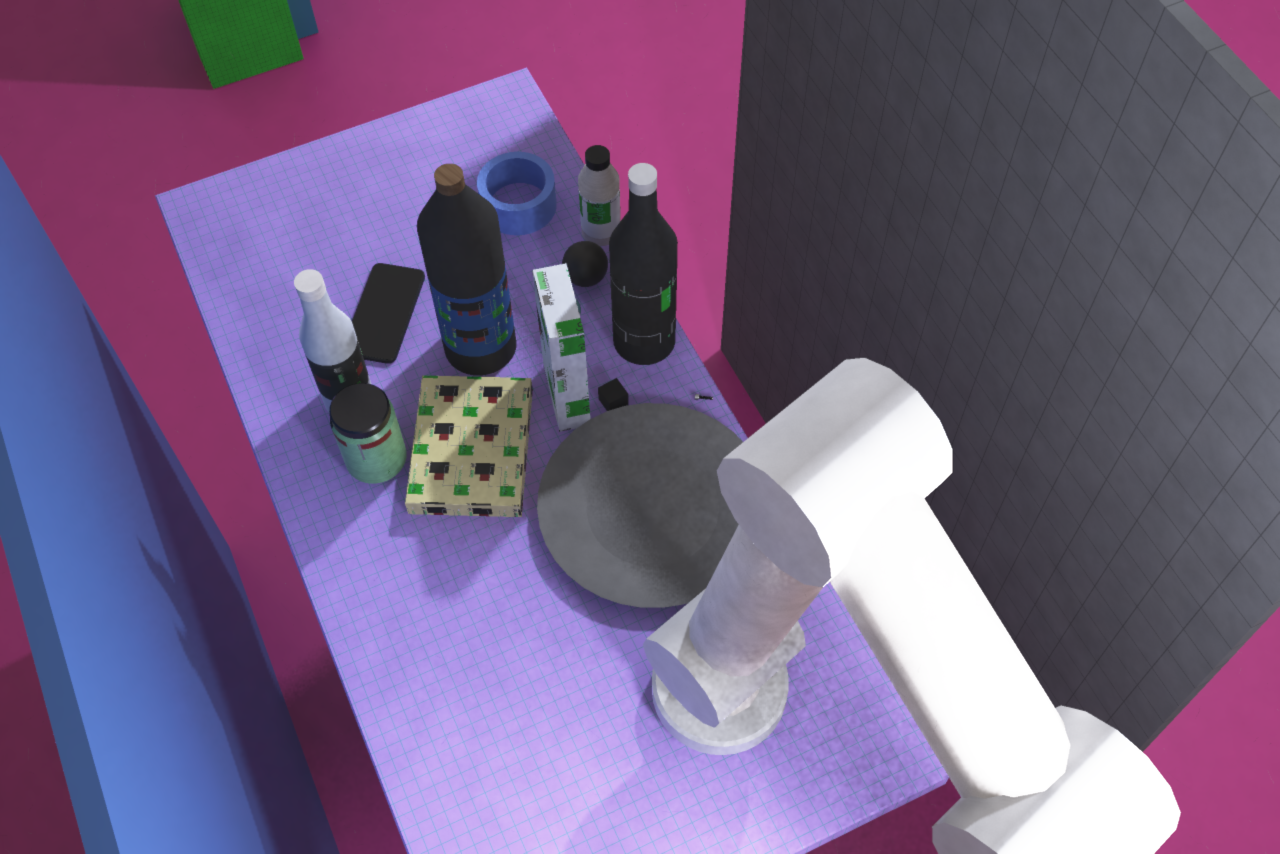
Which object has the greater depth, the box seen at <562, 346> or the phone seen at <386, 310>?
The phone.
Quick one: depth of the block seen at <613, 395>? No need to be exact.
1.6 metres.
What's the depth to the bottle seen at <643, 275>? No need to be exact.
1.5 metres.
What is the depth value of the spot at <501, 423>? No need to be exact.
1.6 metres.
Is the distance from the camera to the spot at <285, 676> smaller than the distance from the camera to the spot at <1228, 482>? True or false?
False.
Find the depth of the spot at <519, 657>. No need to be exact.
1.5 metres.
